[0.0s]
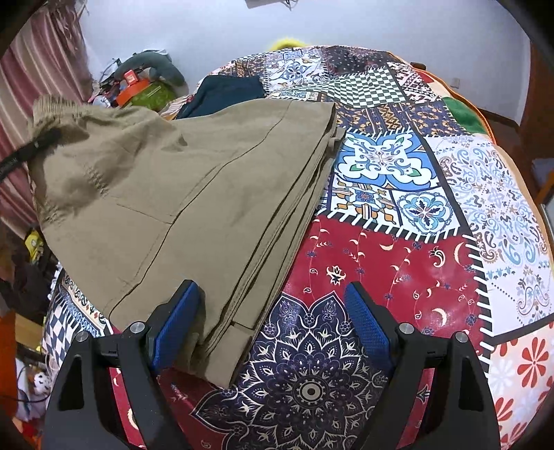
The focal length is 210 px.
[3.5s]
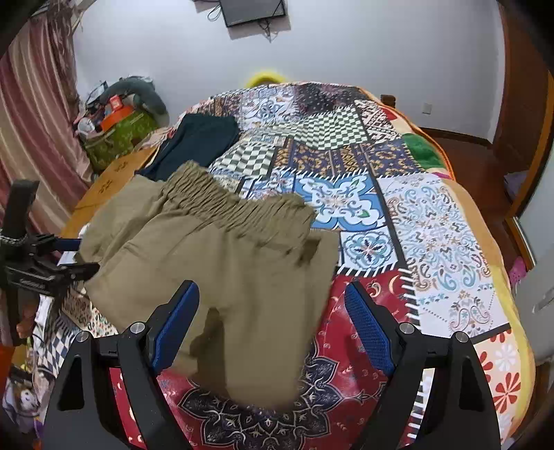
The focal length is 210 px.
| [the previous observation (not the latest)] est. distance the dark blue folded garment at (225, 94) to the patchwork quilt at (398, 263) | 55.1 cm |
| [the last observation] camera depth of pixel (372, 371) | 13.0 cm |
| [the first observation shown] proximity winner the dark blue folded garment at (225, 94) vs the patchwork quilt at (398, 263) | The patchwork quilt |
